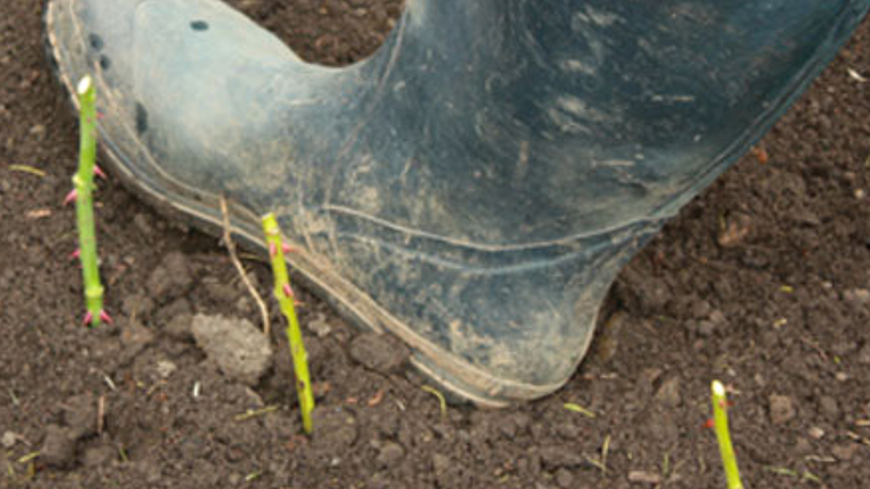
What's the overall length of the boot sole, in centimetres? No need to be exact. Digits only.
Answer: 28
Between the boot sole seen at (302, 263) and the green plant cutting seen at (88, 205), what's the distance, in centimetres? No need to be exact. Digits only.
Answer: 12
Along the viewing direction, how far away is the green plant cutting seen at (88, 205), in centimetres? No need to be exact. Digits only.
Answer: 93
